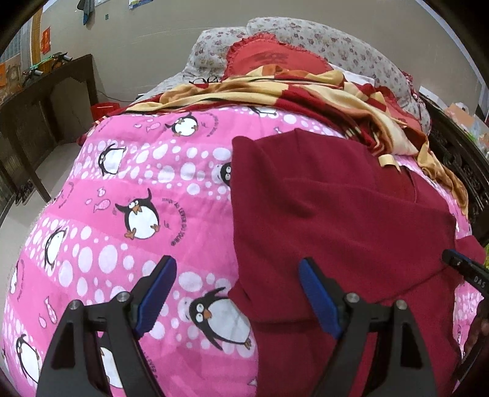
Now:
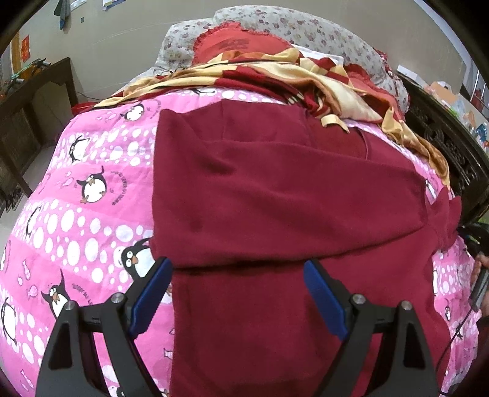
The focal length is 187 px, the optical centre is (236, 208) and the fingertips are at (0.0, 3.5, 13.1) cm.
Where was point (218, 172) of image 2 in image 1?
[300, 215]
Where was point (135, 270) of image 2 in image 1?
[209, 326]
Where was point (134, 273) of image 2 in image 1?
[207, 329]
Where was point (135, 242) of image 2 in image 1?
[205, 292]
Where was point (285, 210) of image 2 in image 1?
[360, 258]
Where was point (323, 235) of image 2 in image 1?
[385, 282]
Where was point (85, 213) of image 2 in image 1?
[134, 252]
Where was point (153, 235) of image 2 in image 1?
[232, 287]
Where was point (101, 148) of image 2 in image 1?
[145, 164]
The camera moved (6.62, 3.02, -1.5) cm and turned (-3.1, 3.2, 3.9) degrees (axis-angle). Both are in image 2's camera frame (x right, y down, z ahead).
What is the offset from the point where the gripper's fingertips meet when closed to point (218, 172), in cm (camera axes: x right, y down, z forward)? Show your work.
Same point in image 1: (300, 215)
Lens distortion: small
Without the rotation = (300, 215) rotated by (3.1, -3.2, -3.9) degrees = (289, 201)
Parallax in x = 289 − 218 = 71 px
Pixels from centre = 289 − 236 = 53 px
Depth = (focal length × move right − pixels from centre × move ahead) ÷ parallax = (187 × 6.62 − 53 × (-1.5)) ÷ 71 = (1237.94 − (-79.5)) ÷ 71 = 1317.44 ÷ 71 = 18.6 cm
Right of the camera = (x − centre x) × depth ÷ focal length = (218 − 236) × 18.6 ÷ 187 = -1.8 cm
Down from the camera = (y − centre y) × depth ÷ focal length = (172 − 208) × 18.6 ÷ 187 = -3.6 cm
From the fingertips = (right, down, depth) − fingertips = (-1.8, -3.6, 18.6) − (0.0, 3.5, 13.1) = (-1.8, -7.1, 5.5) cm
Between the fingers? no
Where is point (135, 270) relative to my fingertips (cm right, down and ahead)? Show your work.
Same point in image 1: (209, 326)
Lens distortion: too large to triangulate
Depth ≈ 14.1 cm
Right of the camera ≈ -8.8 cm
Down from the camera ≈ 5.4 cm
From the fingertips = (right, down, depth) − fingertips = (-8.8, 5.4, 14.1) − (0.0, 3.5, 13.1) = (-8.8, 1.9, 1.0) cm
Between the fingers? no
